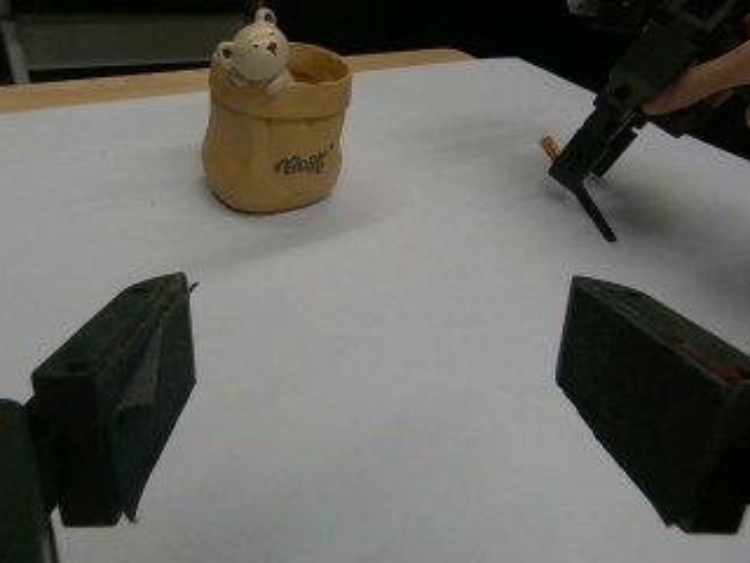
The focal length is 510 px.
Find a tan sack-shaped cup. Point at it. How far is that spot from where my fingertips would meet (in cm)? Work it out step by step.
Where the fingertips would meet: pixel (369, 315), depth ≈ 11.4 cm
Tan sack-shaped cup: pixel (273, 155), depth ≈ 27.6 cm
Ahead = object depth - fingertip depth = 27.6 - 11.4 = 16.2 cm
Right of the fingertips ≈ -3.9 cm
Down from the fingertips ≈ -7.6 cm
Distance = sqrt(ahead^2 + right^2 + down^2) = sqrt(16.2^2 + (-3.9)^2 + (-7.6)^2) = 18.3 cm
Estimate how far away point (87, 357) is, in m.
0.069
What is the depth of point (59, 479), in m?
0.067
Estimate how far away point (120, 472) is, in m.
0.072
